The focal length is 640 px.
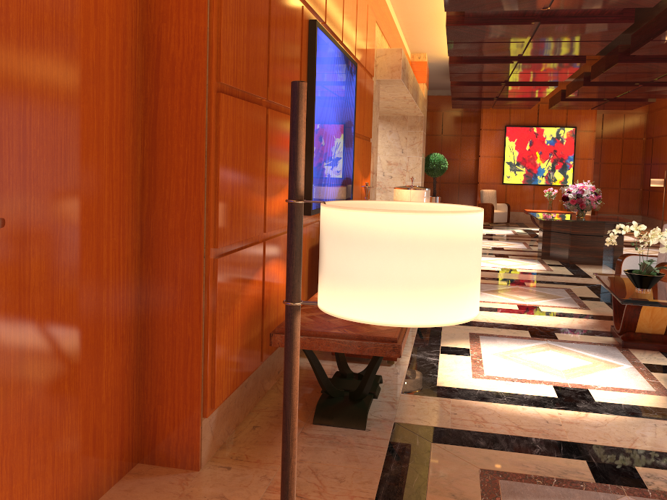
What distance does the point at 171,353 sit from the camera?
3.14 meters

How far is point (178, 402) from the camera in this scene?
3.16 metres

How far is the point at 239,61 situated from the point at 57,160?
3.88 feet

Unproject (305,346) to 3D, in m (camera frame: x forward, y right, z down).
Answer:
(3.53, -0.15, 0.53)

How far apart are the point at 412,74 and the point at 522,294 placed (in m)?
4.61

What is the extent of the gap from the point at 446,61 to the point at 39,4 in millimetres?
14427

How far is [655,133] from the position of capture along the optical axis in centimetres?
1937

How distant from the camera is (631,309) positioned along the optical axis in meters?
5.62

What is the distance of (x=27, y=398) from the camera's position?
7.69 ft

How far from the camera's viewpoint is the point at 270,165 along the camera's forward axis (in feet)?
12.8

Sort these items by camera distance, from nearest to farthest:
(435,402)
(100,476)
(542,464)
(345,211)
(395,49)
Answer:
1. (345,211)
2. (100,476)
3. (542,464)
4. (435,402)
5. (395,49)

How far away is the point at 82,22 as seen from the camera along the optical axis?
2498 millimetres

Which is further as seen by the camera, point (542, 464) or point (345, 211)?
point (542, 464)

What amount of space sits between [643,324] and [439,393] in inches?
94.8

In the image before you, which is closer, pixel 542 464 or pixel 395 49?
pixel 542 464

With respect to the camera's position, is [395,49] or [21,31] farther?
[395,49]

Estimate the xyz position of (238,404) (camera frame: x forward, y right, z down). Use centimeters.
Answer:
(372, -55, 89)

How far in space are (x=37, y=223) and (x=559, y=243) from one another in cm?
1007

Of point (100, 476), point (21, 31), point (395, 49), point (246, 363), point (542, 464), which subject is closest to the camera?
point (21, 31)

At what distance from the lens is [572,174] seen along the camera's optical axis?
18.7 meters

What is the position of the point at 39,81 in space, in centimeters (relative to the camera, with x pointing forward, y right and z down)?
(227, -106, -61)

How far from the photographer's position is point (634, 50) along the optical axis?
923 centimetres

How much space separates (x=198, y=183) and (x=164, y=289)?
544mm
